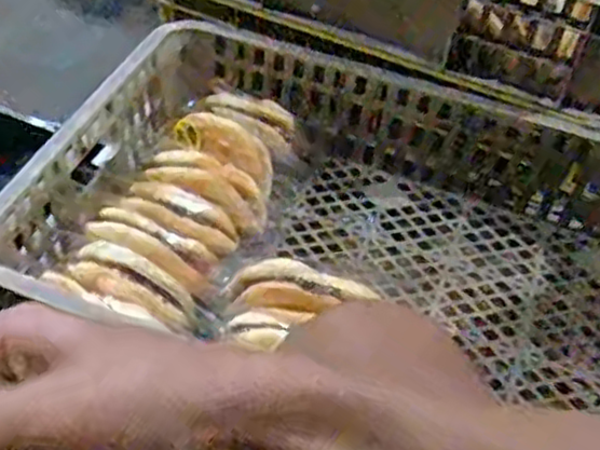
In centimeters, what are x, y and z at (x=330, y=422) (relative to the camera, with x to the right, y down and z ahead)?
(1.1, 7.1, 28.2)

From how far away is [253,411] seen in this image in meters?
0.275

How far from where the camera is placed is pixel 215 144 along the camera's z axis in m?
0.867

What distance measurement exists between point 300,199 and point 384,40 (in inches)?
8.30

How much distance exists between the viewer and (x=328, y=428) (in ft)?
0.924

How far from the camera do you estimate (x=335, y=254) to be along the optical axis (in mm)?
869

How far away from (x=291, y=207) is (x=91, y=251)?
0.267 meters

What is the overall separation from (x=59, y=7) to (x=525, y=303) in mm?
1333

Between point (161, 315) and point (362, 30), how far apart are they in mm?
422

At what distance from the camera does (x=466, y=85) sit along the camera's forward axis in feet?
2.864

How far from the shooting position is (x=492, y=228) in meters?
0.910

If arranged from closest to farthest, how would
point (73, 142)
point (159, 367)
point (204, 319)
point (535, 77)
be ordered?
point (159, 367) → point (204, 319) → point (73, 142) → point (535, 77)

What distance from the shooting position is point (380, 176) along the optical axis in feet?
3.123

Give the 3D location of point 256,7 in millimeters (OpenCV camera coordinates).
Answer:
(-54, -269, 940)

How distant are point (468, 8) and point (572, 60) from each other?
0.128m

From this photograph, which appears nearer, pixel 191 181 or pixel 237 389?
pixel 237 389

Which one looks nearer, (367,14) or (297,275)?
(297,275)

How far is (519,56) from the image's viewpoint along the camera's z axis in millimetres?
859

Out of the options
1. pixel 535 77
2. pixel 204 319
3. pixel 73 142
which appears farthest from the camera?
pixel 535 77

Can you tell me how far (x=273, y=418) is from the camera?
27.7 cm

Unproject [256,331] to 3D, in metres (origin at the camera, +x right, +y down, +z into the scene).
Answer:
(-0.039, 0.094, 0.685)

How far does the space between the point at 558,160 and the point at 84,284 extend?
0.528 m
